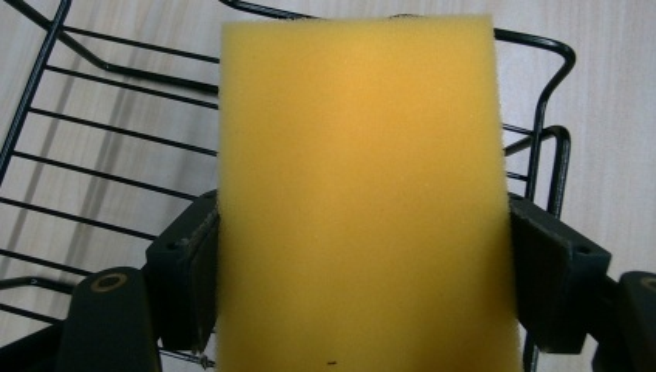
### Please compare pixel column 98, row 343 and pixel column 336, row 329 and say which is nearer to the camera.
pixel column 98, row 343

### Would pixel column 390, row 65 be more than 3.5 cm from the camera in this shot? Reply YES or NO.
YES

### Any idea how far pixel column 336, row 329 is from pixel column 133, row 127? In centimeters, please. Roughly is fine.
roughly 14 cm

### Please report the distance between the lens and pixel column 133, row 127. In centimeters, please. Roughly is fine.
roughly 16 cm

